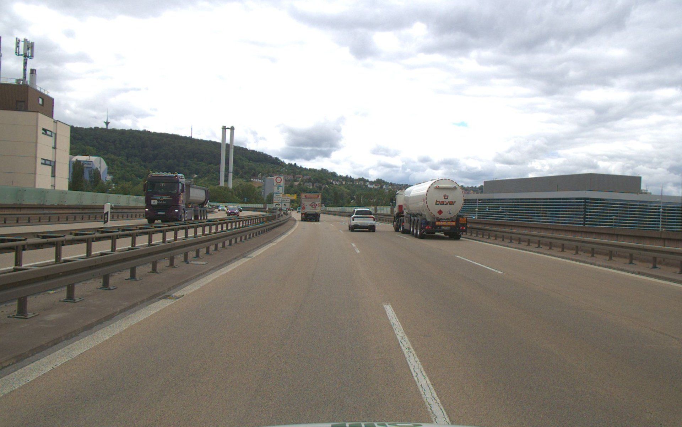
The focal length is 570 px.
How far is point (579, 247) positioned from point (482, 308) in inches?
565

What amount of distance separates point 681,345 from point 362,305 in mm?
4575

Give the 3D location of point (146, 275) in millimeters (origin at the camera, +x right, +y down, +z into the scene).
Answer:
(-4183, 1311, 12000)

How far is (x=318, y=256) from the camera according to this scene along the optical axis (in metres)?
19.3

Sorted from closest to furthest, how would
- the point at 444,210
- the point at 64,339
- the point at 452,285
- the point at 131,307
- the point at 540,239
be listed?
the point at 64,339 < the point at 131,307 < the point at 452,285 < the point at 540,239 < the point at 444,210

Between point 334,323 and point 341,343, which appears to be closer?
point 341,343

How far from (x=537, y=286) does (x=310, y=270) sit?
18.4ft

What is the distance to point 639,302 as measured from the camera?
1041 centimetres

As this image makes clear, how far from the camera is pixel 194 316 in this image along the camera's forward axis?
8.23 m

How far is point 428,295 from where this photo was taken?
35.1ft

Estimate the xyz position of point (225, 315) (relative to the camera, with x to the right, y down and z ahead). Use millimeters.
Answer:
(-1750, 1451, 8306)

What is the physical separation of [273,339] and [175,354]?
1.23m

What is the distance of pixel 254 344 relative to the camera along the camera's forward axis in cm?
662

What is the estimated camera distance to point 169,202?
42246 mm

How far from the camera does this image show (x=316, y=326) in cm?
780

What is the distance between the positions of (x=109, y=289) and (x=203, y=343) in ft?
13.4

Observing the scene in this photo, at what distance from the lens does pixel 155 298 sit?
32.1ft

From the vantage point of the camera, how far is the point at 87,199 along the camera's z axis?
151 ft

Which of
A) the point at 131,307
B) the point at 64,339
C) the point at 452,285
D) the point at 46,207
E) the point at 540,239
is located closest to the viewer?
the point at 64,339

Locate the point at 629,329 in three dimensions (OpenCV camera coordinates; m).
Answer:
(3.88, 1.56, 7.87)

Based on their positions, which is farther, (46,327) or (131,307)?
(131,307)

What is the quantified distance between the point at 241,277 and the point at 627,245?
12.1 metres

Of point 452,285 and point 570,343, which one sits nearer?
point 570,343
